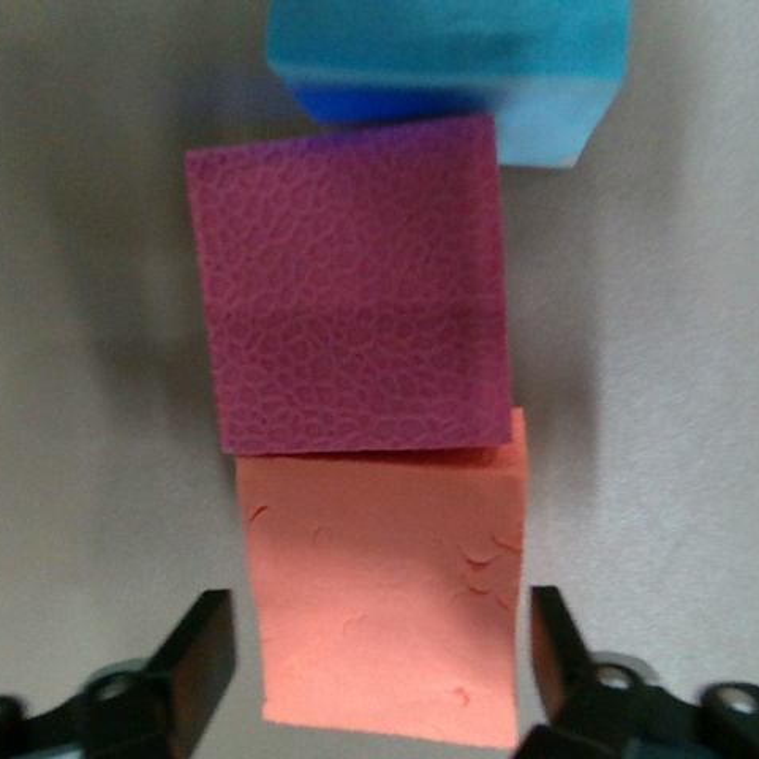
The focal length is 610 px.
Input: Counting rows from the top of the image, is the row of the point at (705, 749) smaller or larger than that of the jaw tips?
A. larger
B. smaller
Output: A.
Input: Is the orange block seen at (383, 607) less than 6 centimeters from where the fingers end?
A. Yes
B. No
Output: A.
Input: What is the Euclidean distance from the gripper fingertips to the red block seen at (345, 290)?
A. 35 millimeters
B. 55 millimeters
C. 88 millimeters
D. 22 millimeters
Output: C.
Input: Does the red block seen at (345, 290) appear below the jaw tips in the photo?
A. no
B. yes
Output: A.
